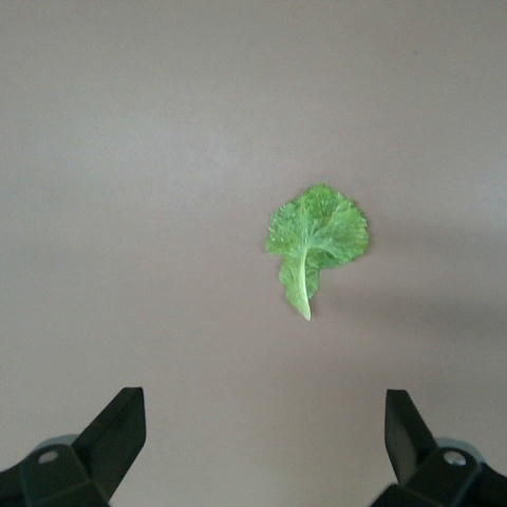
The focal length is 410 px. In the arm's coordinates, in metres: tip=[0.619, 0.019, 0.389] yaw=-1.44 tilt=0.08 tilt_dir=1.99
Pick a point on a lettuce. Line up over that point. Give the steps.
Lettuce: at (319, 232)
Spot straight below the gripper: (305, 272)
Error right in the image ≈ 0.020 m
Error up in the image ≈ 0.053 m
Image right, in the arm's axes = (cos(yaw), sin(yaw)) = (cos(-1.44), sin(-1.44)) = (0.130, -0.991)
Image up, in the arm's axes = (-sin(yaw), cos(yaw)) = (0.991, 0.130)
Move = error right * image right + error up * image up = 0.020 * (0.130, -0.991) + 0.053 * (0.991, 0.130) = (0.055, -0.013) m
New position = tip + move = (0.619, 0.019) + (0.055, -0.013) = (0.674, 0.006) m
Distance to move = sqrt(0.055^2 + (-0.013)^2) = 0.057 m
Lined up before moving (within 0.02 m)? 0.057 >= 0.02, so no
